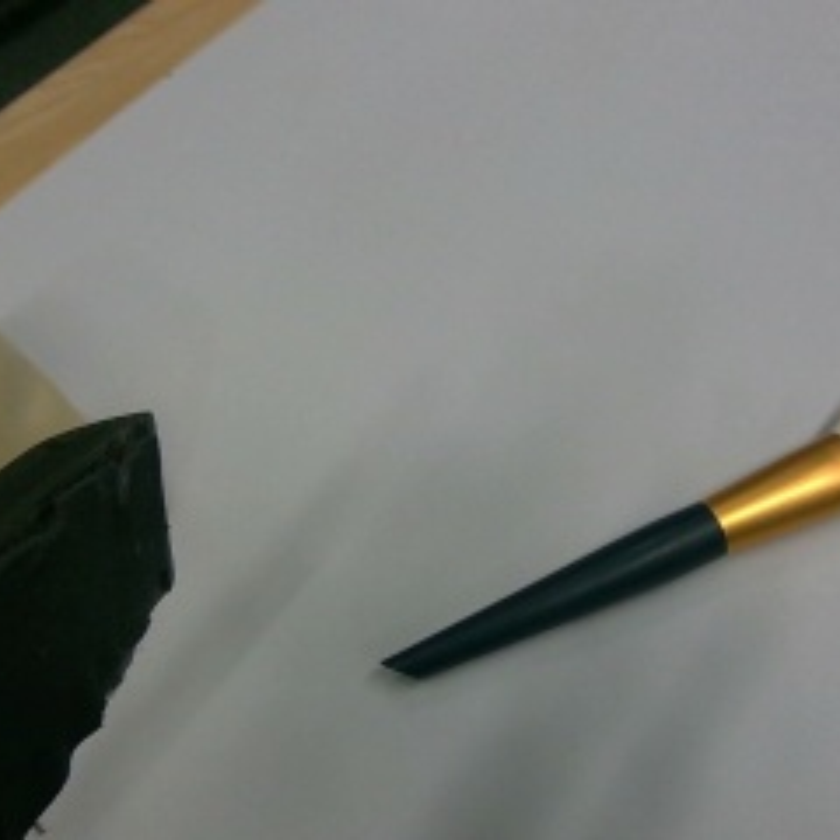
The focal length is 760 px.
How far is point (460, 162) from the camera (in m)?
0.316
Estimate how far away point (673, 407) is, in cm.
24.7
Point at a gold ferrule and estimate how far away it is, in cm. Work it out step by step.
Location: (813, 481)
Edges: (778, 464), (807, 523)
Size in pixels = sqrt((807 - 778)^2 + (523 - 464)^2) = 66 px
Physical size ≈ 1.8 cm
Depth = focal length * physical size / size in pixels = 760 * 1.8 / 66 = 20.7 cm
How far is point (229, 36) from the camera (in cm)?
38.3
